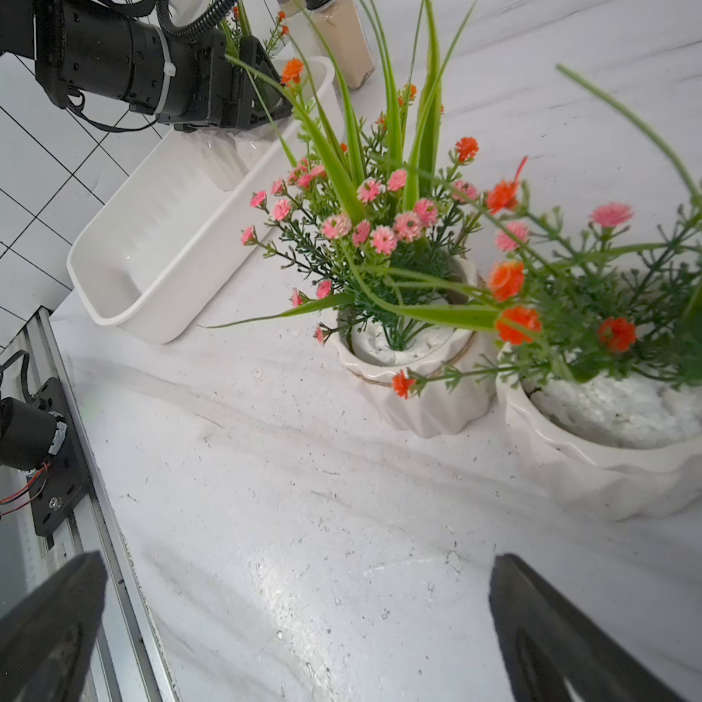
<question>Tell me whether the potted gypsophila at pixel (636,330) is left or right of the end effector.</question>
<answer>Easy: right.</answer>
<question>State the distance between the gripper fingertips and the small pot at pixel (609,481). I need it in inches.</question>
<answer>roughly 5.1 inches</answer>
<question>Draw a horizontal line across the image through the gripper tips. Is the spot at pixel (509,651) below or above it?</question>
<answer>In the image, the spot at pixel (509,651) is below the gripper tips.</answer>
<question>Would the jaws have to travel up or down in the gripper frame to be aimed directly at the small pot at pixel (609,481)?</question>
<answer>Shift down.</answer>
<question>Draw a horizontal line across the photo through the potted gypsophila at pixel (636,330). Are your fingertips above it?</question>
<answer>No.</answer>
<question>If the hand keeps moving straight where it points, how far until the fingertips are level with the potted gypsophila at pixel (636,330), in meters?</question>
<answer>I'd say 0.049 meters.</answer>
